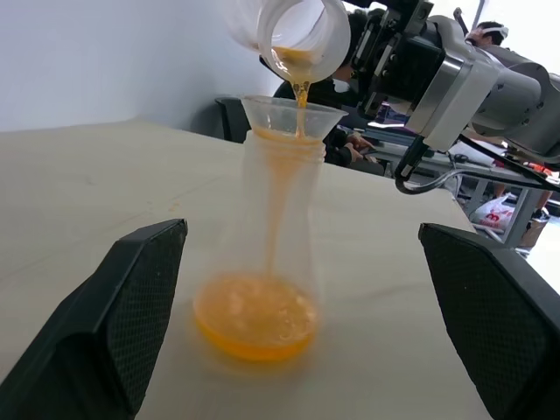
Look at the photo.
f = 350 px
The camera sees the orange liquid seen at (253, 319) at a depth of 229 millimeters.
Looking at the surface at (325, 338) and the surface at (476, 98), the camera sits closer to the surface at (476, 98).
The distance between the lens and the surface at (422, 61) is 189 millimeters.
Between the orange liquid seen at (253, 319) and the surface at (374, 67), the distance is 177 millimeters.
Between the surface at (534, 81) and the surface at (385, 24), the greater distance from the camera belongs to the surface at (534, 81).
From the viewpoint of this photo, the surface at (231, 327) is 219 millimeters away.
